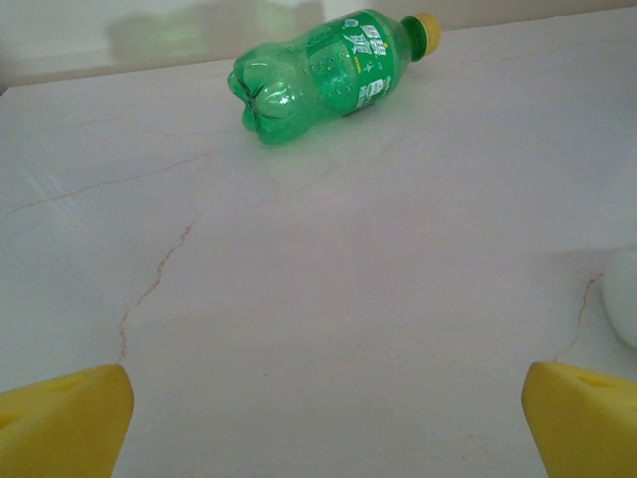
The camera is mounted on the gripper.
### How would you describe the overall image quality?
Somewhat soft and grainy

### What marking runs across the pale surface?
Thin brownish, vein-like lines

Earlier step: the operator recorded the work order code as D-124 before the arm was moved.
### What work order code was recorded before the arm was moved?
D-124

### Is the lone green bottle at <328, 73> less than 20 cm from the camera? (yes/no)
no

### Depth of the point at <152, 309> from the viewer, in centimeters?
19.1

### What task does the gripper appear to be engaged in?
Possibly approaching a bottle to grasp it

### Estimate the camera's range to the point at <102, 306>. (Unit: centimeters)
19.5

